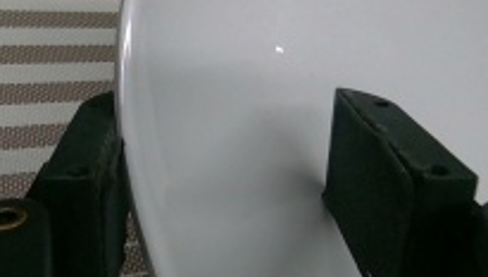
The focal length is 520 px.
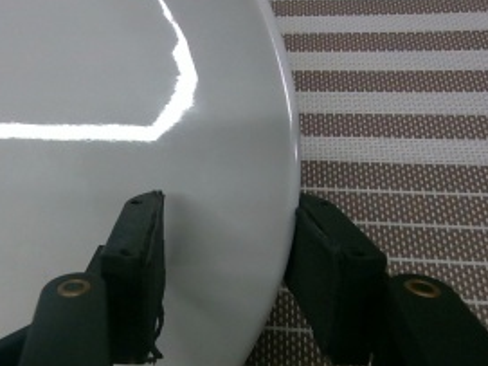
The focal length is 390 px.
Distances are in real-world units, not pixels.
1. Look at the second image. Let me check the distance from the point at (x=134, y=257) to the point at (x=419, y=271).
Taking depth into account, the point at (x=134, y=257) and the point at (x=419, y=271) are 4.2 inches apart.
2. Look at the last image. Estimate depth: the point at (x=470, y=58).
Measured from the camera, the point at (x=470, y=58) is 7.1 inches away.
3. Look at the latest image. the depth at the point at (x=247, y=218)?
The point at (x=247, y=218) lies at roughly 3.8 inches from the camera.
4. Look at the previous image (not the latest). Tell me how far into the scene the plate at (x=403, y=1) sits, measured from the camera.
The camera sees the plate at (x=403, y=1) at a depth of 6.6 inches.
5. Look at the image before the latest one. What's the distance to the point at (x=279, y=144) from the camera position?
From where the picture was taken, the point at (x=279, y=144) is about 4.3 inches away.
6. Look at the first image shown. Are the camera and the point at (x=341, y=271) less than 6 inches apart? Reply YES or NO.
YES
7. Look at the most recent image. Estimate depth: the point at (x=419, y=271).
The depth of the point at (x=419, y=271) is 5.4 inches.
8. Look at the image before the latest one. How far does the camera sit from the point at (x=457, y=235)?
The depth of the point at (x=457, y=235) is 3.0 inches.
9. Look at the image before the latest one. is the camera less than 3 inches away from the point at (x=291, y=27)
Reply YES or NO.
NO
